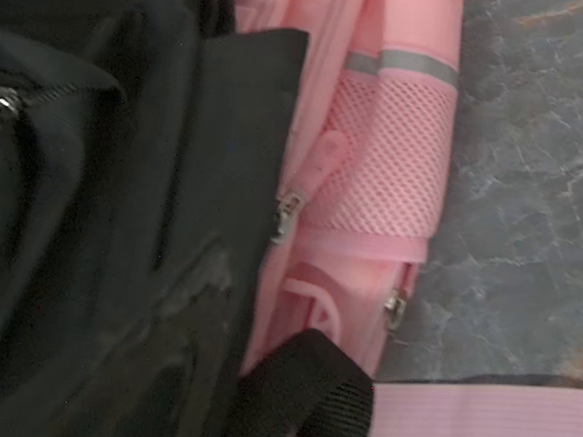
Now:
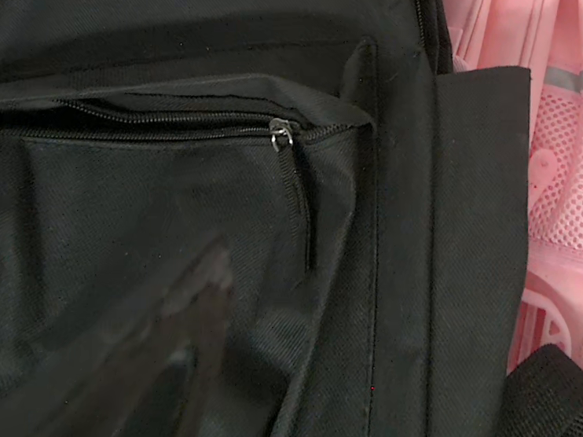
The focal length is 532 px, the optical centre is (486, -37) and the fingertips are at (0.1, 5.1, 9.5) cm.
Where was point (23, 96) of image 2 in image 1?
out of view
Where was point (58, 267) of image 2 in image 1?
out of view
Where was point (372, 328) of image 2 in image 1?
[86, 320]
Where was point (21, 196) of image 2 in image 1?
out of view
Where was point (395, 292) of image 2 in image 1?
[113, 268]
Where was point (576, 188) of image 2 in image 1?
[362, 167]
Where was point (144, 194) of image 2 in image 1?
out of view
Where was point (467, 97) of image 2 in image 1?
[233, 59]
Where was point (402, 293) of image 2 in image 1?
[121, 268]
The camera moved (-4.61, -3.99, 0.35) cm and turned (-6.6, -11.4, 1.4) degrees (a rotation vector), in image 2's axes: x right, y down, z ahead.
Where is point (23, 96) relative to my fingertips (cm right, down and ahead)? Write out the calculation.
Same point in image 1: out of view, so can't triangulate
Depth ≈ 23.6 cm
Right of the camera ≈ -20.7 cm
Down from the camera ≈ 5.5 cm
From the fingertips = (right, down, depth) − fingertips = (-20.7, 5.5, 23.6) − (0.1, 5.1, 9.5) = (-20.8, 0.4, 14.1) cm
Between the fingers? no
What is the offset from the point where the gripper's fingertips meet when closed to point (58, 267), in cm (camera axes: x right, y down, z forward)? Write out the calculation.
Same point in image 1: out of view, so can't triangulate
Depth ≈ 22.4 cm
Right of the camera ≈ -18.1 cm
Down from the camera ≈ 12.0 cm
From the fingertips = (right, down, depth) − fingertips = (-18.1, 12.0, 22.4) − (0.1, 5.1, 9.5) = (-18.2, 6.9, 12.9) cm
Between the fingers? no
